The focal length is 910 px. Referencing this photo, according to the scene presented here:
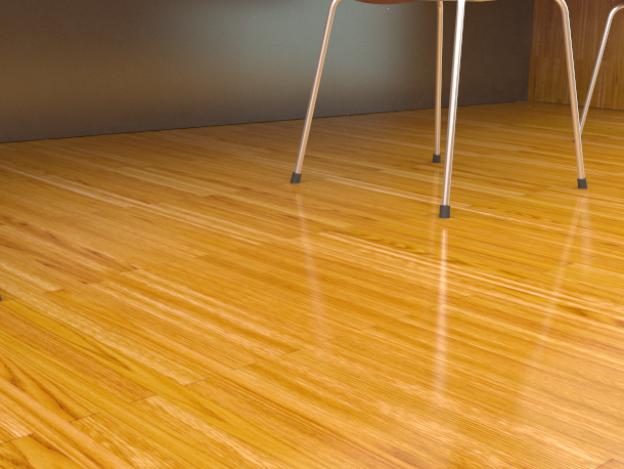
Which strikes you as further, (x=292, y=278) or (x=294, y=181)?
(x=294, y=181)

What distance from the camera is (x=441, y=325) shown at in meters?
0.93

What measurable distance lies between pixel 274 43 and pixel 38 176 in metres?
1.03

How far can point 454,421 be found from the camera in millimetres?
716

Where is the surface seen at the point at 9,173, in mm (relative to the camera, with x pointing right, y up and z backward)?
(-563, 114, -1719)

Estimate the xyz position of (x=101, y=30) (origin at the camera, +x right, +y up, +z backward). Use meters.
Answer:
(-0.50, 0.49, -2.19)

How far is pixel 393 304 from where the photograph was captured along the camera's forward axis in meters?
1.00

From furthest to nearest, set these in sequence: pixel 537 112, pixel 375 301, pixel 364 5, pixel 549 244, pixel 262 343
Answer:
1. pixel 537 112
2. pixel 364 5
3. pixel 549 244
4. pixel 375 301
5. pixel 262 343

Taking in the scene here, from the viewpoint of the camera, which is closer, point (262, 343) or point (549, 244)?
point (262, 343)

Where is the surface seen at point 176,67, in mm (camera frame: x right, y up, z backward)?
(-348, 431, -2347)

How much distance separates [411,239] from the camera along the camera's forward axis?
1.29m

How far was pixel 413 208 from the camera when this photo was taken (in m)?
1.49

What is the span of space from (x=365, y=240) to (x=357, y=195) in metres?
0.32

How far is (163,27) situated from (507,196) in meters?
1.10

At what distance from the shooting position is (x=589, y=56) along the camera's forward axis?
3.20 m

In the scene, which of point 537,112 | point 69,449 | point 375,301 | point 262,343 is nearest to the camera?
point 69,449

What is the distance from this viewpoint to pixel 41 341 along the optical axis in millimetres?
875

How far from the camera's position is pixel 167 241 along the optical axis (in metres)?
1.25

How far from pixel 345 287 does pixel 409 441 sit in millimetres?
390

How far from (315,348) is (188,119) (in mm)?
1626

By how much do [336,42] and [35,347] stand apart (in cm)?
199

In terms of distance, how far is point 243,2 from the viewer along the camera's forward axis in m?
2.45

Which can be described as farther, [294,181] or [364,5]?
[364,5]
